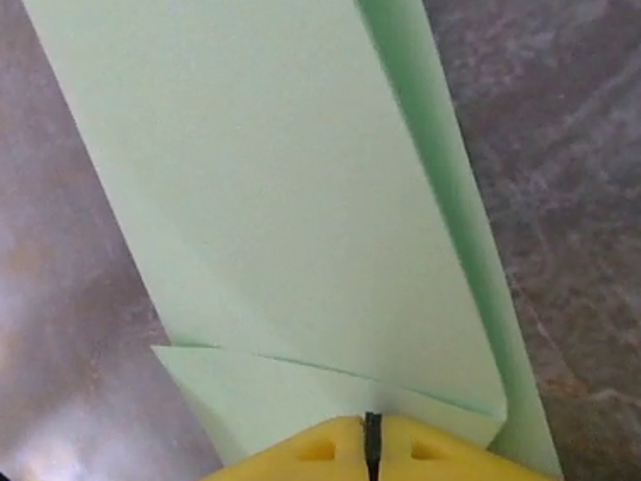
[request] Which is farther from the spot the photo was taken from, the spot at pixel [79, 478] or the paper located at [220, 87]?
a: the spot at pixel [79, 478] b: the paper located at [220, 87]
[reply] a: the spot at pixel [79, 478]
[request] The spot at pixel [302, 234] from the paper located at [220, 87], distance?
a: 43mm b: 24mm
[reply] b: 24mm
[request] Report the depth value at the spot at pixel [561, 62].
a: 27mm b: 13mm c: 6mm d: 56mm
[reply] d: 56mm
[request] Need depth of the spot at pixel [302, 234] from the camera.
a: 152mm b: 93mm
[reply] b: 93mm
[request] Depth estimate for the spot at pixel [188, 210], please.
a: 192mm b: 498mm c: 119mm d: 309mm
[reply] c: 119mm
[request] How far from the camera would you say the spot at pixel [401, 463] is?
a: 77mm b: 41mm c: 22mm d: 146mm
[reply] a: 77mm
